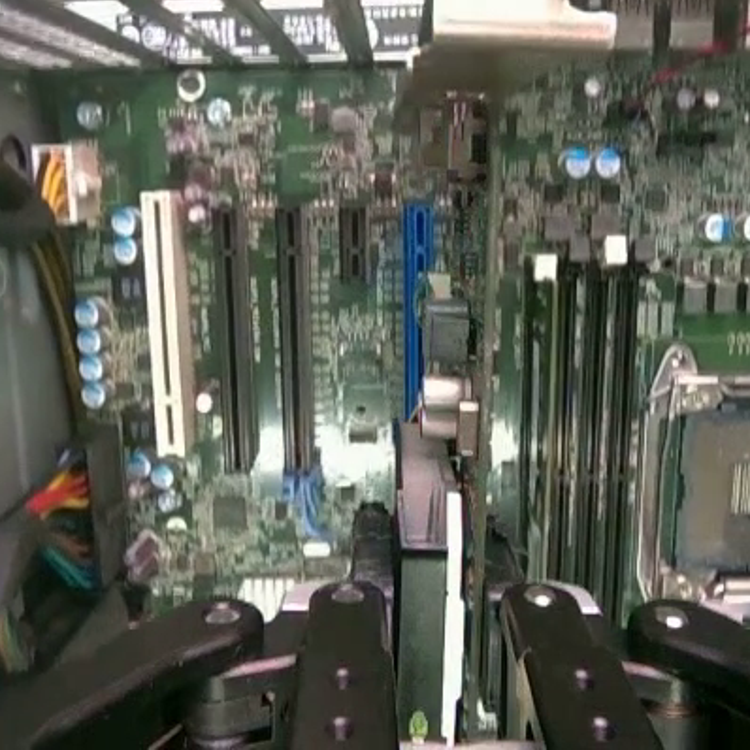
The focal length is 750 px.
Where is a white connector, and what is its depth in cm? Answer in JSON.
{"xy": [166, 287], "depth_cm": 23.4}
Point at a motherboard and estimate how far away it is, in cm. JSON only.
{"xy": [683, 302], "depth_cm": 24.2}
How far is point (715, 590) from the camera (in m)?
0.260
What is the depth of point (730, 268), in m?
0.245
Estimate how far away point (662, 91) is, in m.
0.235
